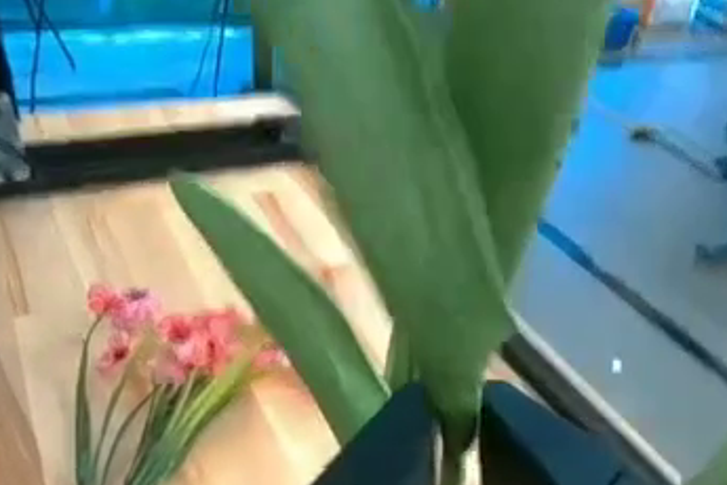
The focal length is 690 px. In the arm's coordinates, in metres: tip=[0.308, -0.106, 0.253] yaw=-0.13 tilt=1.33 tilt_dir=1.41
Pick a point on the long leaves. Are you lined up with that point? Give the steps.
Long leaves: pixel (407, 163)
Going straight down, the gripper lands at: (462, 407)
Offset right in the picture ≈ -0.013 m
Offset up in the picture ≈ 0.014 m
Picture right, in the arm's axes = (cos(yaw), sin(yaw)) = (cos(-0.13), sin(-0.13)) = (0.992, -0.130)
Picture up, in the arm's axes = (-sin(yaw), cos(yaw)) = (0.130, 0.992)
Move = offset right · picture right + offset up · picture up = -0.013 · (0.992, -0.130) + 0.014 · (0.130, 0.992) = (-0.011, 0.016) m
Goal = tip + move = (0.308, -0.106) + (-0.011, 0.016) = (0.297, -0.090) m
Length of the move = √((-0.011)² + 0.016²) = 0.019 m
Lined up (within 0.02 m)? 0.019 < 0.02, so yes
